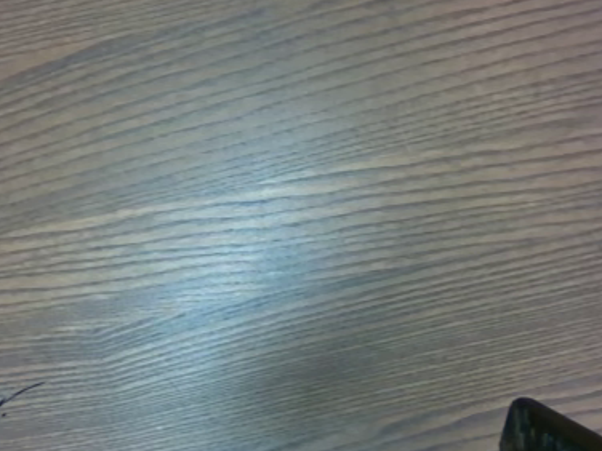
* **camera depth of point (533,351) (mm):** 338
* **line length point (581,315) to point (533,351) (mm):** 38
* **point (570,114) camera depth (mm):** 359
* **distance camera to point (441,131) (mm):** 353
